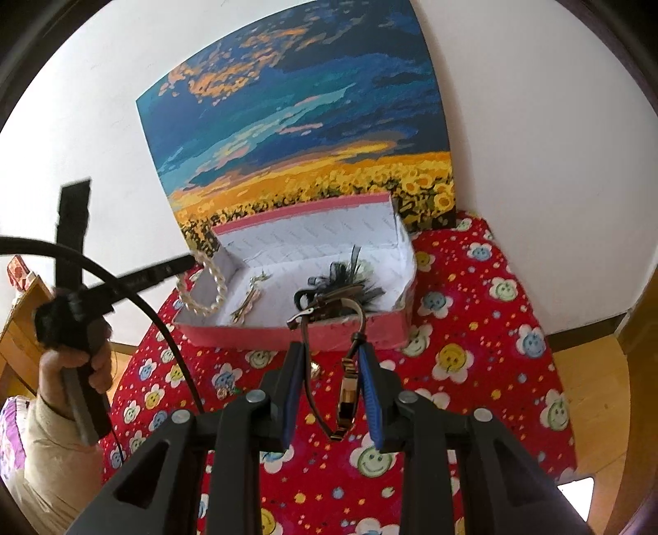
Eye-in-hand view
Who is nearer to the camera, the spot at (393,494) or the spot at (463,159)?
Answer:
spot at (393,494)
Need depth of the spot at (288,399) from the camera. Report lengths in inches. Leave out the unit.
Answer:
3.0
depth from camera for the spot at (217,173)
Report lengths in inches. Leave out the unit.
Answer:
14.1
Depth comparison between the spot at (278,497) and the spot at (526,197): which is farther?
Answer:
spot at (526,197)
From this vantage point, how far off is the spot at (385,294)? Report lengths in inches. Leave out the unit.
Answer:
11.1
